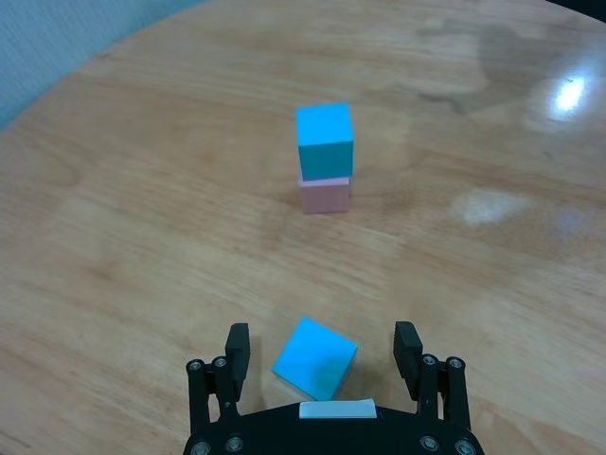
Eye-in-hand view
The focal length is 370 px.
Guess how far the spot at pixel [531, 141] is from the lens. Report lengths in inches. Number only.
10.2
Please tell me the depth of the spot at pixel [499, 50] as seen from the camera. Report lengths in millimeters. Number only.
311
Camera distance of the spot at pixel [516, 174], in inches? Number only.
9.7
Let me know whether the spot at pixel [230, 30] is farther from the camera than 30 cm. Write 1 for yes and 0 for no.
1
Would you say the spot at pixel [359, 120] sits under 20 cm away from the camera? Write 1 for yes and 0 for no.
0
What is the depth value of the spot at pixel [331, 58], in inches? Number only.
12.9
